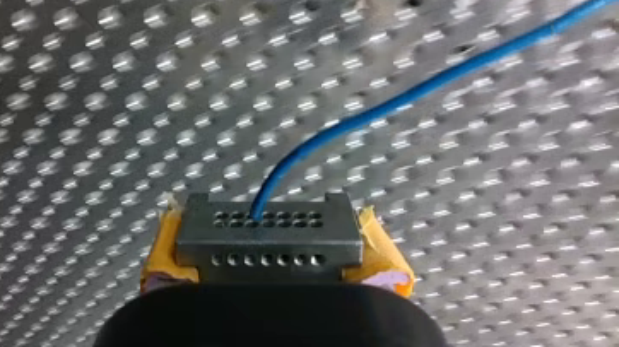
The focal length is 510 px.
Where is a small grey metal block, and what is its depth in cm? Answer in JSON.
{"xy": [298, 247], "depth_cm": 11.2}
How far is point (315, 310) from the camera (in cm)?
7.9
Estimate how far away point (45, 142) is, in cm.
26.3
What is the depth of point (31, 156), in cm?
27.0
